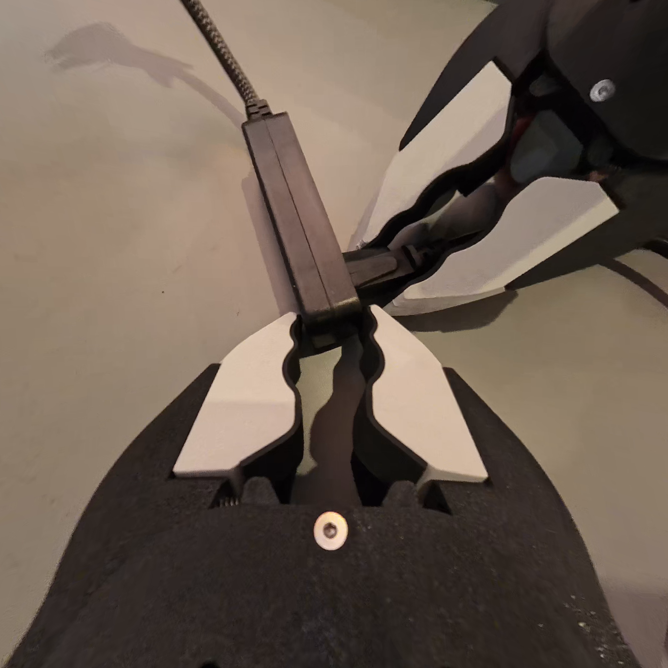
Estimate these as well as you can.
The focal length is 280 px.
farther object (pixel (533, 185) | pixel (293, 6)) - Pixel (293, 6).
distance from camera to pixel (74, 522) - 12cm.
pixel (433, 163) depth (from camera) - 12cm.
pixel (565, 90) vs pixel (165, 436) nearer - Pixel (165, 436).
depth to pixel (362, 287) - 13cm.
